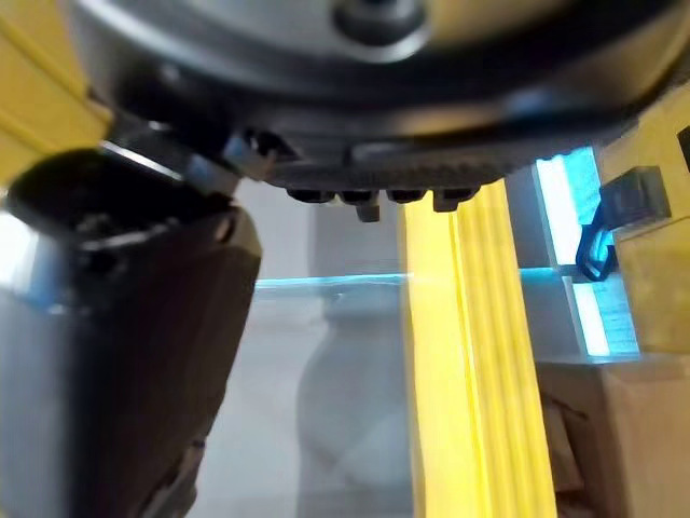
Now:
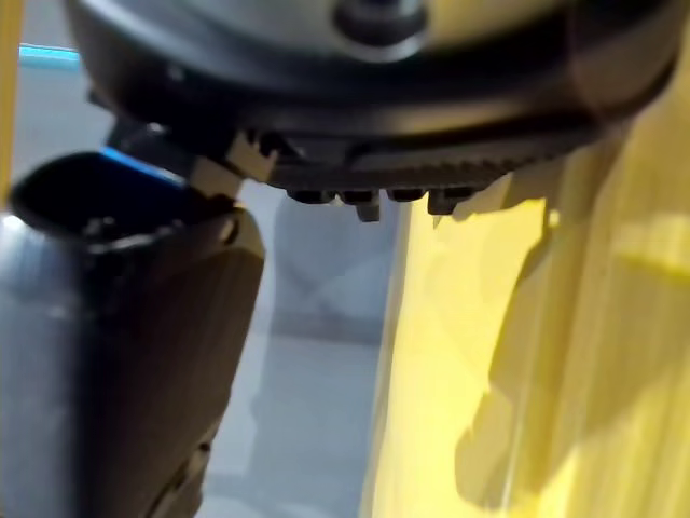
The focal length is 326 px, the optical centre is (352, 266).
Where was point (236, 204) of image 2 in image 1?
on the gripper
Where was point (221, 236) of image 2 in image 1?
on the gripper
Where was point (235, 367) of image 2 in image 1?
on the gripper
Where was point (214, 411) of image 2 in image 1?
on the gripper
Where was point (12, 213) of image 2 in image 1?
on the gripper
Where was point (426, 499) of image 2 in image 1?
out of view
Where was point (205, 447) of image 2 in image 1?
on the gripper
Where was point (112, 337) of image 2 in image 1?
on the gripper
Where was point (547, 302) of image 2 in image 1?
out of view
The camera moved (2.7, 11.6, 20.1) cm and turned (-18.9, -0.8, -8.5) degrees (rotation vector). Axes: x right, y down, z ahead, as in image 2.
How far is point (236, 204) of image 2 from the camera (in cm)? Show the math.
Match in image 1: it moves with the camera, so can't triangulate
Depth by eye ~ 5.7 cm
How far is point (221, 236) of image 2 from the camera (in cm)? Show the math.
Match in image 1: it moves with the camera, so can't triangulate
Depth by eye ~ 5.0 cm
